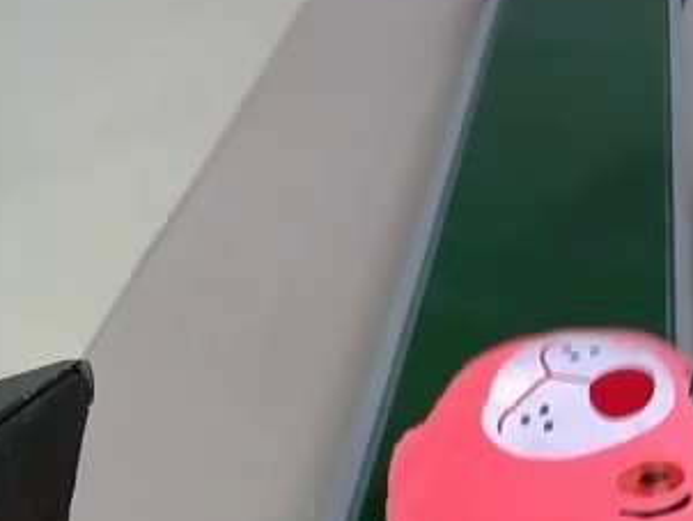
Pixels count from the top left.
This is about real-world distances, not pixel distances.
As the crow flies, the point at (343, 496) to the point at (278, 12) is 427 mm.
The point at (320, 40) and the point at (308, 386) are 284 mm apart.
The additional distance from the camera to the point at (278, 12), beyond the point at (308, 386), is 246 mm.
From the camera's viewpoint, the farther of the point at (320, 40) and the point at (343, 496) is the point at (320, 40).
